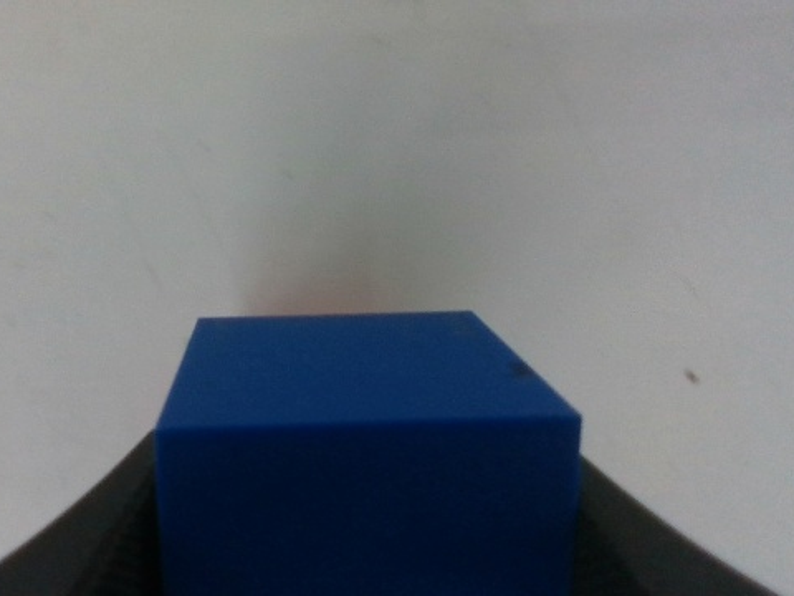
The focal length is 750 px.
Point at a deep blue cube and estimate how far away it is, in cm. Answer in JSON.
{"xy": [366, 437], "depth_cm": 11.1}
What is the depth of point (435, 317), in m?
0.17
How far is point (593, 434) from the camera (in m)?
0.26
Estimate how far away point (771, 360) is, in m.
0.26
